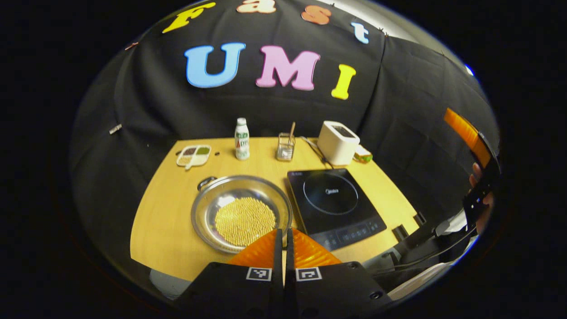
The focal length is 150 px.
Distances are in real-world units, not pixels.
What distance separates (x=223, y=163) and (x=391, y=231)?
29.67 inches

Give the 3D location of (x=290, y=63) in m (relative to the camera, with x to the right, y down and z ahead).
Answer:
(0.038, -0.612, 0.647)

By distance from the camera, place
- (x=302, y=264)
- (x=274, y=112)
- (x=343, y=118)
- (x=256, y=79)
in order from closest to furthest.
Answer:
(x=302, y=264), (x=256, y=79), (x=274, y=112), (x=343, y=118)

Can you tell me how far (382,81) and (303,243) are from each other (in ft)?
3.826

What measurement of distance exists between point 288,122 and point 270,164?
16.04 inches

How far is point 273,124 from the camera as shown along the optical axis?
89.1 cm

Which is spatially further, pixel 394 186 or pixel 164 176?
pixel 394 186

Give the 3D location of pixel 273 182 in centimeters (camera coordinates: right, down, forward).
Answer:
(-3.7, 9.8, 53.9)

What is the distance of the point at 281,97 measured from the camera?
0.784m

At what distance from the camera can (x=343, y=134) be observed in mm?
667

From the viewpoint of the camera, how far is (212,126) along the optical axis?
0.768 m

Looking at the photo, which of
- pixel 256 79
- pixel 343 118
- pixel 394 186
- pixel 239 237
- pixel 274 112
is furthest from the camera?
pixel 343 118

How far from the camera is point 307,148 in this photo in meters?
0.798

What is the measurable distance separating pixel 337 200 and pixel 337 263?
0.381 metres

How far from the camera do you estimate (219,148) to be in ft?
2.285

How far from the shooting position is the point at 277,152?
0.657 meters

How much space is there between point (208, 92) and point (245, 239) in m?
0.791

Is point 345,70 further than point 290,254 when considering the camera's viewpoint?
Yes

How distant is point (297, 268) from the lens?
6.4 cm

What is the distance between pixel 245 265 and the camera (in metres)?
0.067

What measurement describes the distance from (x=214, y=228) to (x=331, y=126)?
71.8 cm

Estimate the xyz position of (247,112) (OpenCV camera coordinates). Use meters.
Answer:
(-0.213, -0.314, 0.794)

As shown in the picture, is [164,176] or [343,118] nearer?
[164,176]
